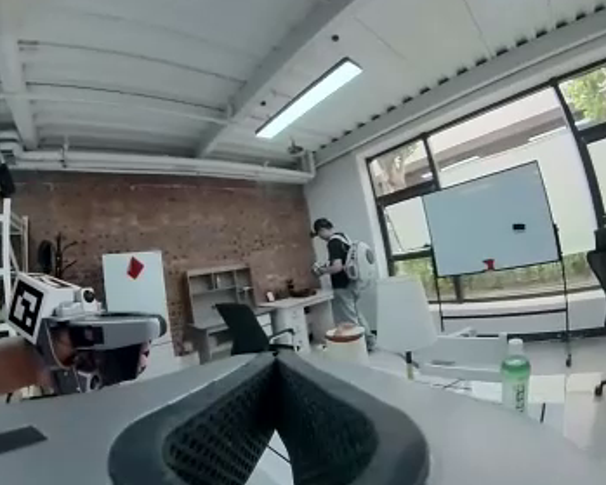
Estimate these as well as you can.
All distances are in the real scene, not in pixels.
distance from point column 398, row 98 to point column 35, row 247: 4.28 m
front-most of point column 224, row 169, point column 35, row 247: Point column 35, row 247
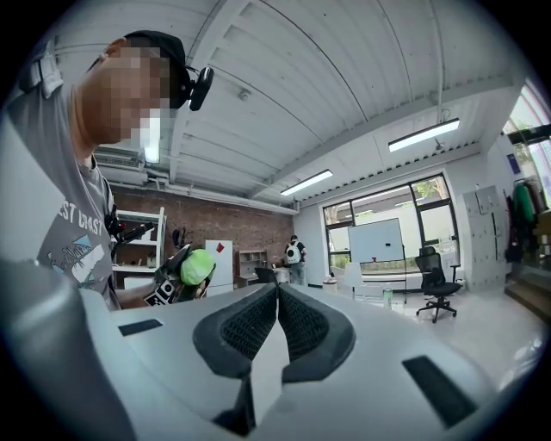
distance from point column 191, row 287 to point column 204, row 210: 2.95 m
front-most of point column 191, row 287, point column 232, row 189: Point column 191, row 287
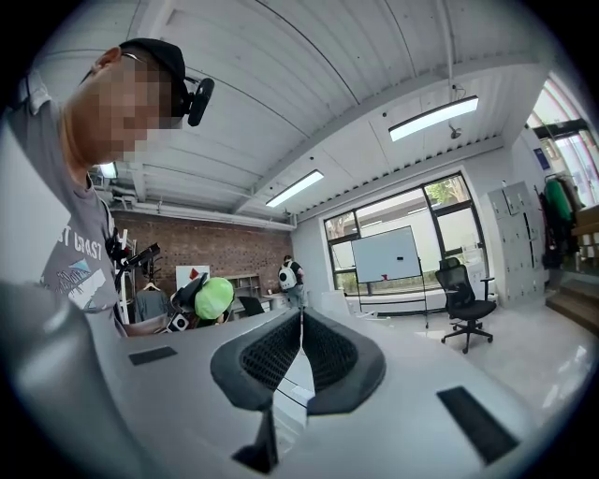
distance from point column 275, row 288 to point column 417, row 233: 3.62 m
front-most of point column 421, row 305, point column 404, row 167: Point column 421, row 305
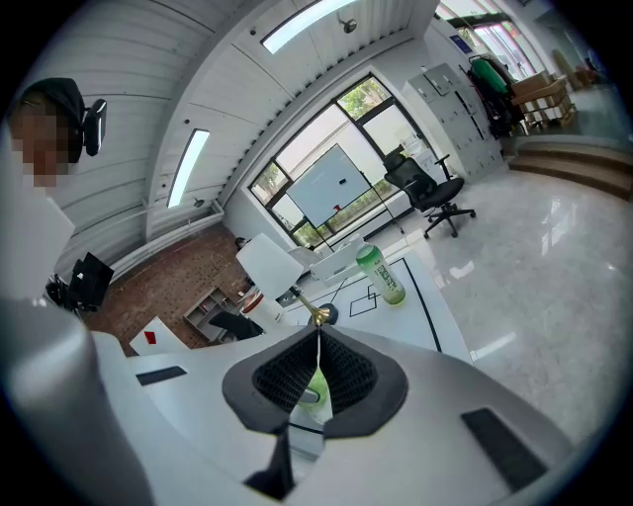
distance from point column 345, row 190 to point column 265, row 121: 1.88 m
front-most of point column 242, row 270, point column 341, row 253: Point column 341, row 253
